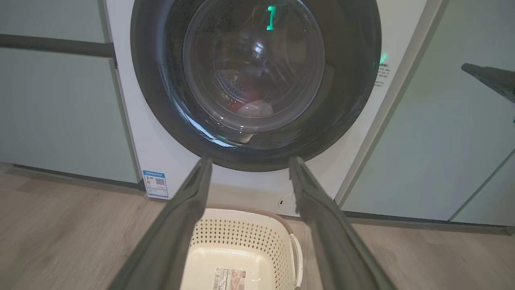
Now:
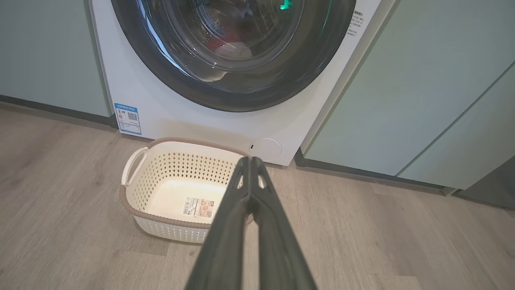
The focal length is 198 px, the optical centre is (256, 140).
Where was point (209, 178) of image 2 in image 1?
[238, 242]
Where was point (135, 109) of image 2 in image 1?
[162, 175]
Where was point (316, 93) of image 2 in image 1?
[347, 144]
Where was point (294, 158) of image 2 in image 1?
hidden
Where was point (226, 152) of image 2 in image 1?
[255, 215]
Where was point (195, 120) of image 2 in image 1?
[221, 180]
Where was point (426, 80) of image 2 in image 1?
[468, 117]
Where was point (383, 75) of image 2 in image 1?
[419, 118]
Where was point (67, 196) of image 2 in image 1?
[95, 273]
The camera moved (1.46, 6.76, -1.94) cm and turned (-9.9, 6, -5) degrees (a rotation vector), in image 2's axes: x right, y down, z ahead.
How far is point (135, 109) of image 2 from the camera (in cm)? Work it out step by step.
Same point in image 1: (162, 175)
Lens distortion: small
With the camera's turn undone = (162, 175) rotated by (9.9, -6, 5) degrees = (135, 132)
Disparity in y = 132 - 109 = 23 px
Pixels from centre = 132 - 140 = -8 px
Depth = (focal length * move down - pixels from centre * move ahead) / disparity = (198 * 6.76 - (-8) * (-1.94)) / 23 = (1338.48 - 15.52) / 23 = 1322.96 / 23 = 57.5 cm
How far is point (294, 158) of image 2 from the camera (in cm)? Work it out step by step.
Same point in image 1: hidden, so can't triangulate
Estimated depth ≈ 81.5 cm
